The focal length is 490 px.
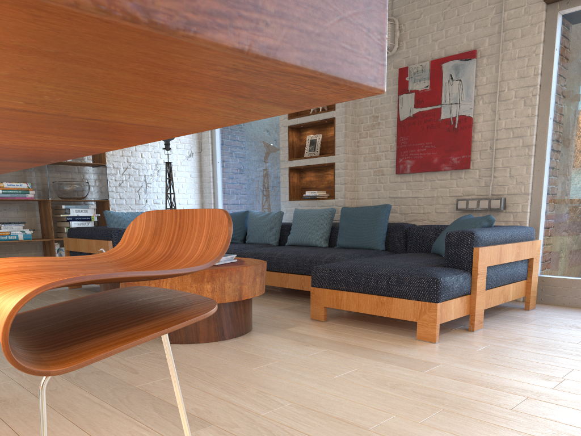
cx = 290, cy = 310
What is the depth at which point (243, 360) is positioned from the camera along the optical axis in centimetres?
260

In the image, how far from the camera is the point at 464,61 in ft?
13.7

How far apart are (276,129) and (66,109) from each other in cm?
594

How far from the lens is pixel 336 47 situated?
332mm

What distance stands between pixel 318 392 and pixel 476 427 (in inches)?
25.7

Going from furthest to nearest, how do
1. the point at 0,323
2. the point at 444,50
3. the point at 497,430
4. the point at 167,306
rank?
the point at 444,50
the point at 497,430
the point at 167,306
the point at 0,323

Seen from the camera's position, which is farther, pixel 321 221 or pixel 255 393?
pixel 321 221

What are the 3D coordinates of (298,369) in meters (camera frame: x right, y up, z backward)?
(0.04, -0.29, -2.44)

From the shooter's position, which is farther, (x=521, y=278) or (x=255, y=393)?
(x=521, y=278)

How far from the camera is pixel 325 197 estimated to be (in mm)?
5373

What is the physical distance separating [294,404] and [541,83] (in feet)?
11.2

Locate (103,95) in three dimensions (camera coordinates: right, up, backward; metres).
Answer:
(-0.14, 0.16, -0.37)

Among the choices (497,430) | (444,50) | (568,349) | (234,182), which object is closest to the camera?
(497,430)

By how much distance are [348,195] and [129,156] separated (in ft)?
9.78

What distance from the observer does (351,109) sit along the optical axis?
4971 mm

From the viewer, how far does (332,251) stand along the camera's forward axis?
4.26 m

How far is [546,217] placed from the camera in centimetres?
400

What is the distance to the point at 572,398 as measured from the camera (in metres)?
2.02

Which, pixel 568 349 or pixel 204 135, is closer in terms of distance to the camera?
pixel 568 349

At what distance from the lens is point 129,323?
0.75 m

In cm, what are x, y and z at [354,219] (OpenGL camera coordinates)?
(59, 82, -451)

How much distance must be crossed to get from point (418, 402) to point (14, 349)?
1666mm

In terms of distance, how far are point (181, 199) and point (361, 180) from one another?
2863 millimetres
